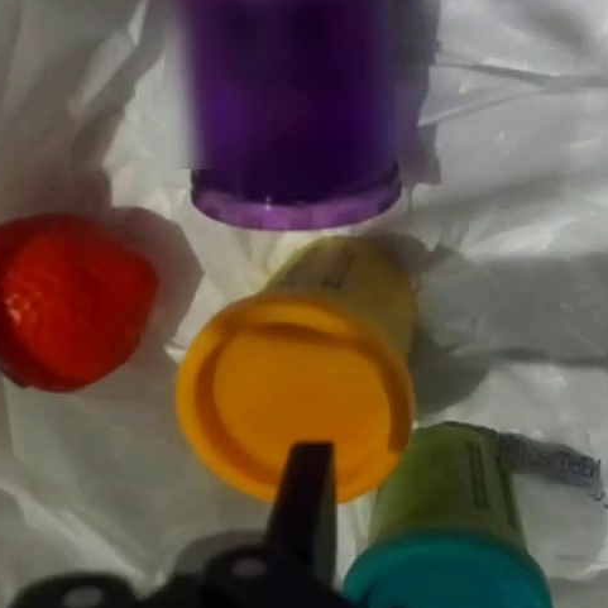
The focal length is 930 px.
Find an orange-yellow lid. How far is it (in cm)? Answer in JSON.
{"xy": [292, 372], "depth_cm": 19.3}
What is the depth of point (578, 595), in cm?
26.7
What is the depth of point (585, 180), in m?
0.214
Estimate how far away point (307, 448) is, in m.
0.150
